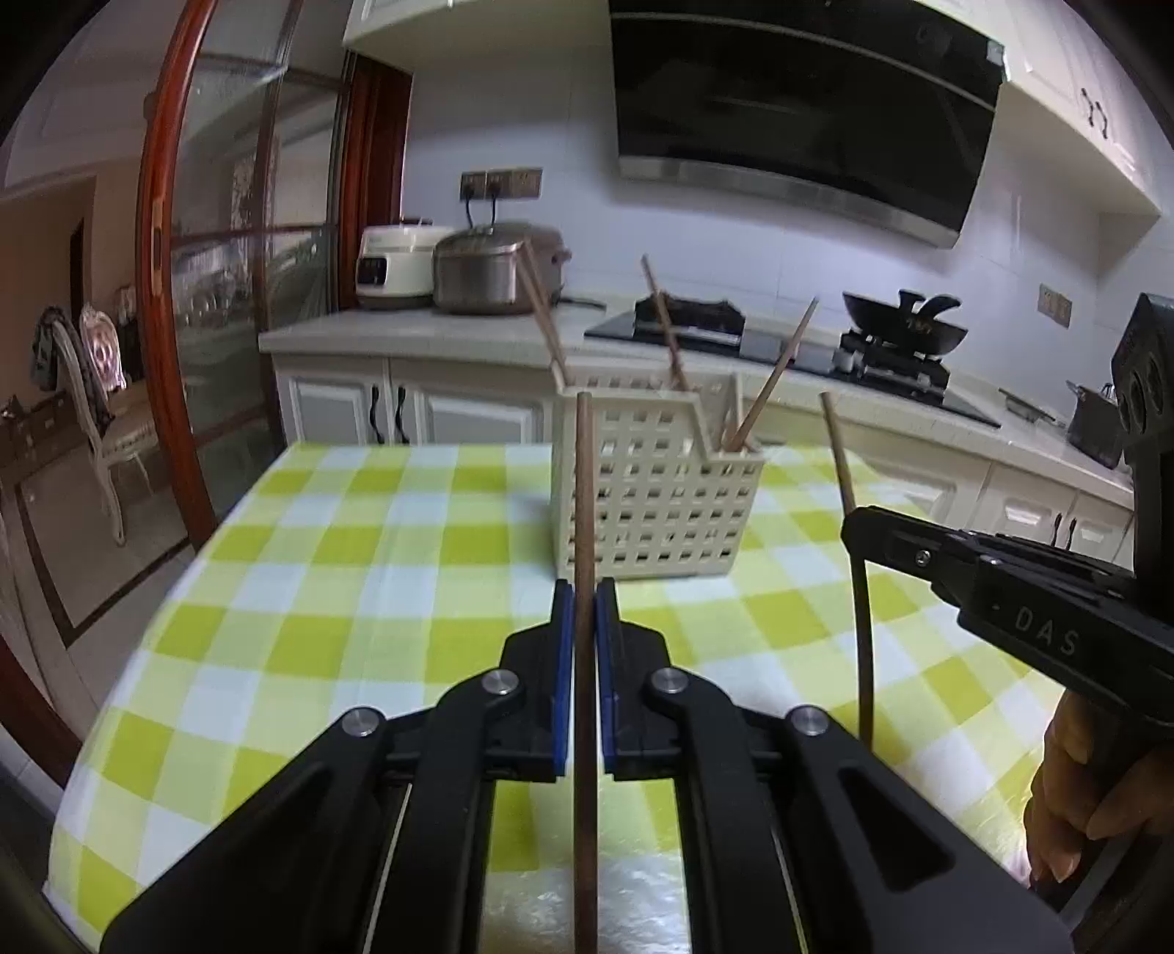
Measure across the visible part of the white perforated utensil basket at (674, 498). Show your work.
Physical size ≈ 16.2 cm
Edge pixels: (654, 576), (659, 365)
Size in the image = √((659 − 654)² + (576 − 365)²) = 211 px
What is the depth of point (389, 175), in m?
1.099
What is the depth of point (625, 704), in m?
0.076
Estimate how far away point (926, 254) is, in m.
0.861
